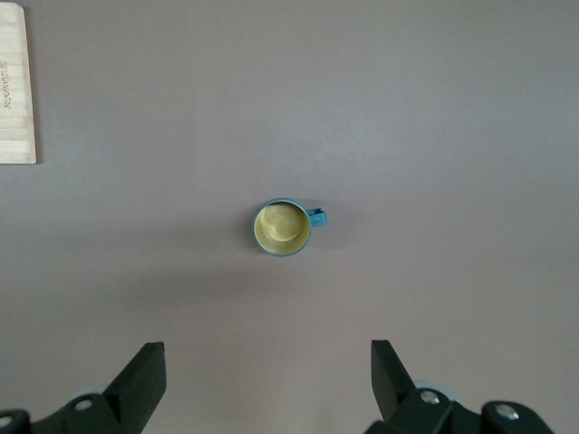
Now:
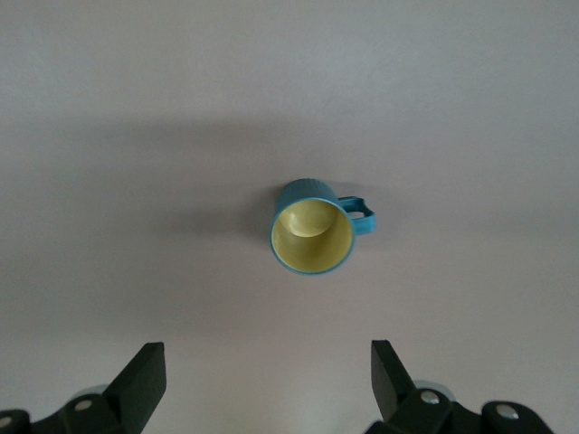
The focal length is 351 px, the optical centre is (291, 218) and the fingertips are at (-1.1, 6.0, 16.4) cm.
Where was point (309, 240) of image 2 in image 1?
[285, 243]
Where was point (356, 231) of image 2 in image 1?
[313, 224]
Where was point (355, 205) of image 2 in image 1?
[314, 212]
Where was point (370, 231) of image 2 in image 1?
[323, 223]
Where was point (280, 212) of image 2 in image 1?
[260, 212]
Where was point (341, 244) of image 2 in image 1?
[304, 237]
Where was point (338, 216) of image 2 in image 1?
[304, 221]
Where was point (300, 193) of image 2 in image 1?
[273, 201]
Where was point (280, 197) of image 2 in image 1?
[260, 210]
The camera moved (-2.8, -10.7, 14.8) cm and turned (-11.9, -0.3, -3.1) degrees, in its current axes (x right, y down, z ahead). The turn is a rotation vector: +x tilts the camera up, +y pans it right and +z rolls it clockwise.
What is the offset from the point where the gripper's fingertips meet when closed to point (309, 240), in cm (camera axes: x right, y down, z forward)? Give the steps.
Match in image 1: (285, 243)
Lens distortion: small
With the camera's turn undone = (285, 243) rotated by (11.9, 0.3, 3.1) degrees = (287, 169)
Shift in y = 169 - 240 = -71 px
Pixels from centre = 169 - 218 = -49 px
Depth = (focal length * move down - pixels from centre * move ahead) / shift = (351 * (-10.7) - (-49) * 14.8) / (-71) = (-3755.7 - (-725.2)) / (-71) = -3030.5 / (-71) = 42.7 cm
Right of the camera = (x - centre x) * depth / focal length = (309 - 291) * 42.7 / 351 = 2.2 cm
Down from the camera = (y - centre y) * depth / focal length = (240 - 218) * 42.7 / 351 = 2.7 cm
Offset = (right, down, depth) - fingertips = (2.2, 2.7, 42.7) - (-1.1, 6.0, 16.4) = (3.3, -3.3, 26.3) cm
Between the fingers? no
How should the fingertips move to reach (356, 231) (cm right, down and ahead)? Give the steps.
Match in image 1: (313, 224)
Lens distortion: small
With the camera's turn undone = (313, 224) rotated by (11.9, 0.3, 3.1) degrees = (317, 152)
Shift in y = 152 - 231 = -79 px
Pixels from centre = 152 - 218 = -66 px
Depth = (focal length * move down - pixels from centre * move ahead) / shift = (351 * (-10.7) - (-66) * 14.8) / (-79) = (-3755.7 - (-976.8)) / (-79) = -2778.9 / (-79) = 35.2 cm
Right of the camera = (x - centre x) * depth / focal length = (356 - 291) * 35.2 / 351 = 6.5 cm
Down from the camera = (y - centre y) * depth / focal length = (231 - 218) * 35.2 / 351 = 1.3 cm
Offset = (right, down, depth) - fingertips = (6.5, 1.3, 35.2) - (-1.1, 6.0, 16.4) = (7.6, -4.7, 18.8) cm
Between the fingers? no
